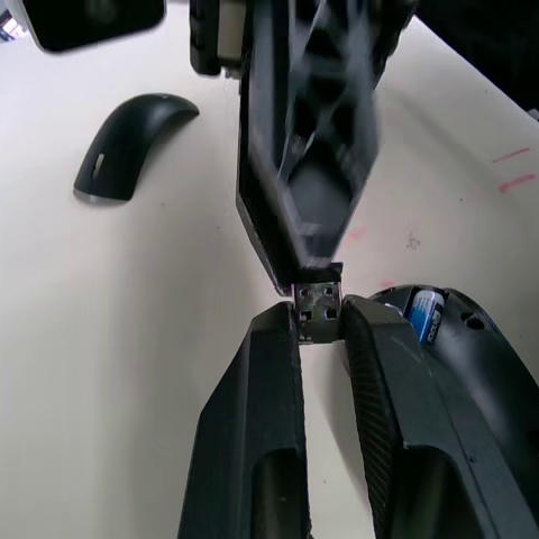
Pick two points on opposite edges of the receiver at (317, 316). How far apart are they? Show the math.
Physical span ≈ 1.3 cm
Edge pixels: (317, 283), (317, 343)
Span in the image = 343 − 283 = 60 px
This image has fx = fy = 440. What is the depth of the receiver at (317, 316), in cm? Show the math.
Depth = focal length × physical span / span in the image = 440 × 1.3 / 60 = 9.5 cm
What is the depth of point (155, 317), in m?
0.243
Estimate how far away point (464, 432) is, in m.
0.062
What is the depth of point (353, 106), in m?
0.086
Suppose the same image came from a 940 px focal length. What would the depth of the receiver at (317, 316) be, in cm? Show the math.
Depth = focal length × physical span / span in the image = 940 × 1.3 / 60 = 20.4 cm
